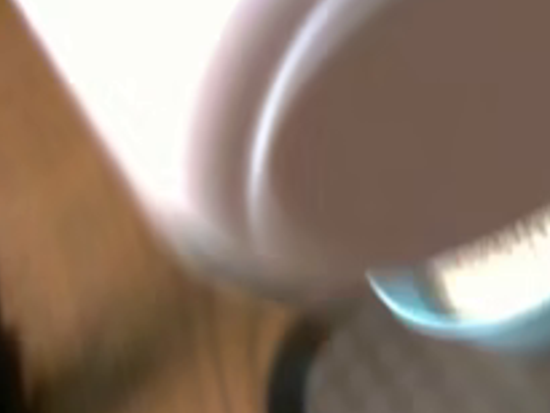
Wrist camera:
1. how far is the spot at pixel (470, 280) from the spot at pixel (33, 143) in real life
I need it in cm. Digits only.
44.7
2. What's the range from the camera to the spot at pixel (229, 408) (cm)? Digits only.
42.3
3. What is the depth value of the spot at pixel (33, 143) (cm)? Digits only.
71.5
4. Do you think the spot at pixel (191, 398) or the spot at pixel (470, 280) is closer to the camera?
spot at pixel (470, 280)
5. Which one is deeper in the image, the spot at pixel (84, 296) or the spot at pixel (165, 408)?
spot at pixel (84, 296)
6. What distance separates the spot at pixel (60, 398) from the camera (cm)? Digits only.
51.1
